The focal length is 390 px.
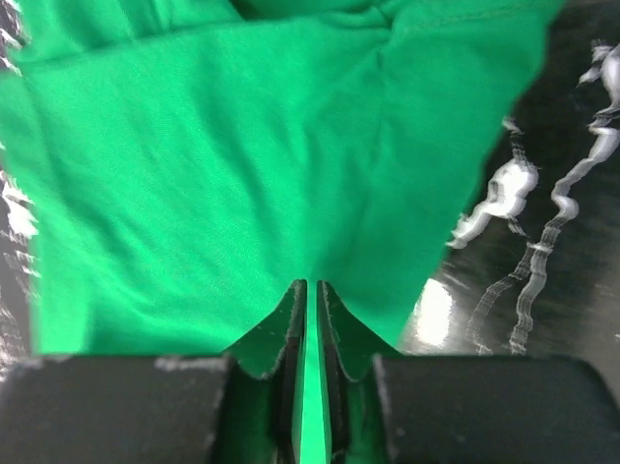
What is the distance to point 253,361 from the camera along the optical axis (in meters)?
0.073

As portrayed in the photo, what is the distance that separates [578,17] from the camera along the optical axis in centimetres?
11.0

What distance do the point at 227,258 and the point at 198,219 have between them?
0.021 metres

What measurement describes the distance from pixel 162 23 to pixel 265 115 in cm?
5.5

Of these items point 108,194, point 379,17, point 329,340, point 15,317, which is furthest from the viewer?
point 15,317

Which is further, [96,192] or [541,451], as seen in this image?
[96,192]

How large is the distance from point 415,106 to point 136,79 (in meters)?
0.109

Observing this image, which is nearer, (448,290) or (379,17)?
(379,17)

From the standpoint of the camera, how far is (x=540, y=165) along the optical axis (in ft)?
0.414

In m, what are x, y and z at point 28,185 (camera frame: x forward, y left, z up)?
(0.194, 0.142, 0.024)

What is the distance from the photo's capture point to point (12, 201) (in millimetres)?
229

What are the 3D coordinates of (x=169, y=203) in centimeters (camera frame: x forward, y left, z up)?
(17.3, 6.3, 1.3)

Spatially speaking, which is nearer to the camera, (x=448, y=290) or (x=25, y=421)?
(x=25, y=421)

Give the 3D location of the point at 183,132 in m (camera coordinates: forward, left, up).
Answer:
(0.155, 0.051, 0.040)

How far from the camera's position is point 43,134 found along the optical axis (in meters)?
0.181

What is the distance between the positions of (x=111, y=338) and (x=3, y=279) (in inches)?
4.25

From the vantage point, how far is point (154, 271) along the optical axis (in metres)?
0.189

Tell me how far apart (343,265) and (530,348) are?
0.265 feet

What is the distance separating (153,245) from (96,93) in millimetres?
70

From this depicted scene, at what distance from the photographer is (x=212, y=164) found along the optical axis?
0.510 feet

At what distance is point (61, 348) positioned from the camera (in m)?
0.245

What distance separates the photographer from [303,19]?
127mm

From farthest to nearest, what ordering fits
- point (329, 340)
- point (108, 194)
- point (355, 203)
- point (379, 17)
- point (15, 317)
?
1. point (15, 317)
2. point (108, 194)
3. point (355, 203)
4. point (379, 17)
5. point (329, 340)
